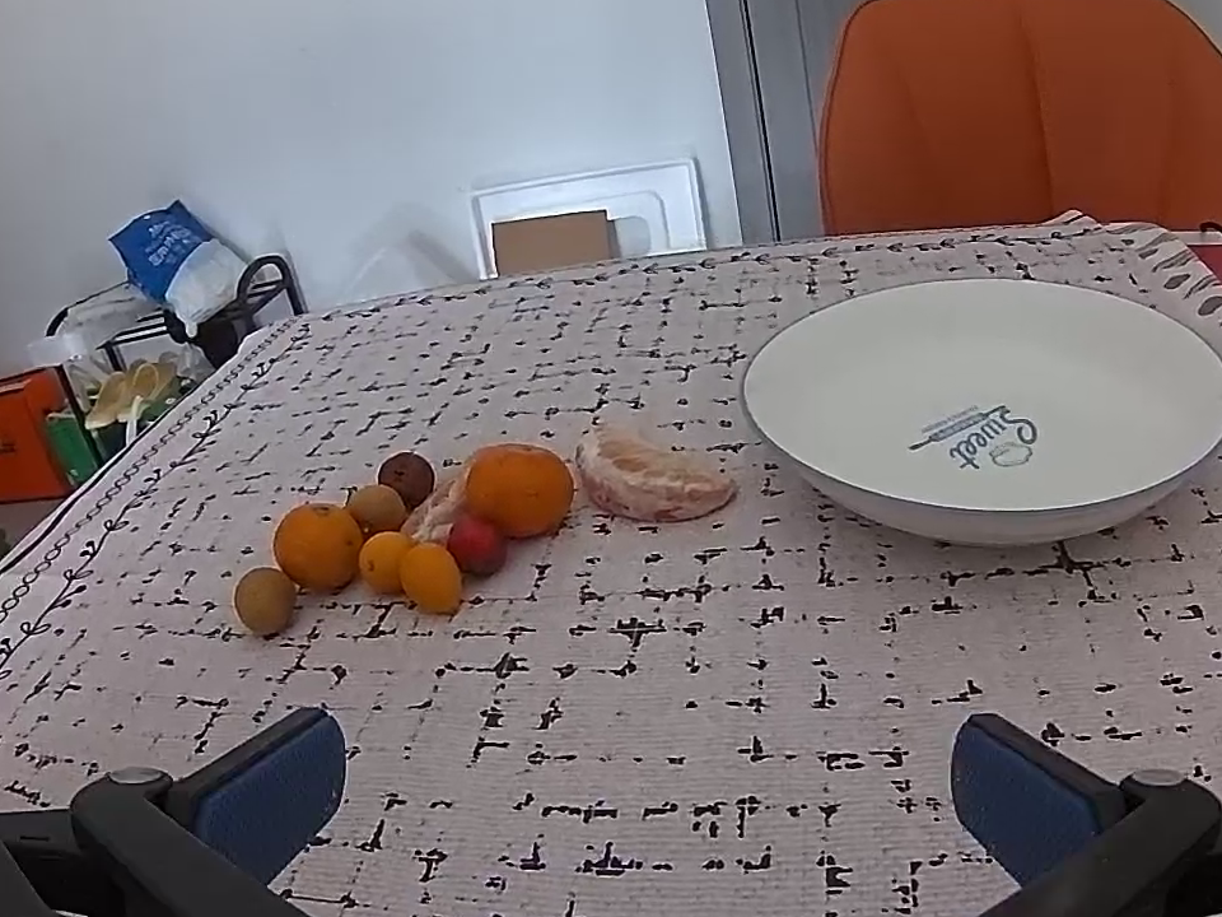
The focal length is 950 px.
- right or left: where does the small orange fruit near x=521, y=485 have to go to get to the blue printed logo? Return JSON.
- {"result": "right"}
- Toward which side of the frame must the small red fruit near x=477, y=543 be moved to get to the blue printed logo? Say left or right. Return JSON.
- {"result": "right"}
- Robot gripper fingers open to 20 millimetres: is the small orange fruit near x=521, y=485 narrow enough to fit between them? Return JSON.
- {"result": false}
